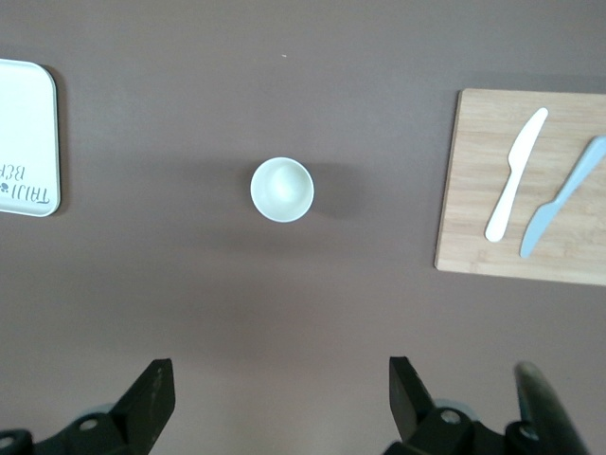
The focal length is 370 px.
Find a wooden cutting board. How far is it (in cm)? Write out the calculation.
Pixel: (569, 255)
Edges: (520, 277), (533, 92)
Apparent span = √((533 - 520)² + (277 - 92)²) = 185 px
Real span ≈ 23.6 cm
Depth = focal length × real span / apparent span = 370 × 23.6 / 185 = 47.2 cm
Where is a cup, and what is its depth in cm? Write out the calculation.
Pixel: (280, 184)
Edges: (282, 157), (282, 222)
Apparent span = 222 - 157 = 65 px
Real span ≈ 8.0 cm
Depth = focal length × real span / apparent span = 370 × 8.0 / 65 = 45.5 cm
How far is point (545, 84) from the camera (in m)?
0.449
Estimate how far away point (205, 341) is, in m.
0.581
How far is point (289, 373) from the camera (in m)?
0.578
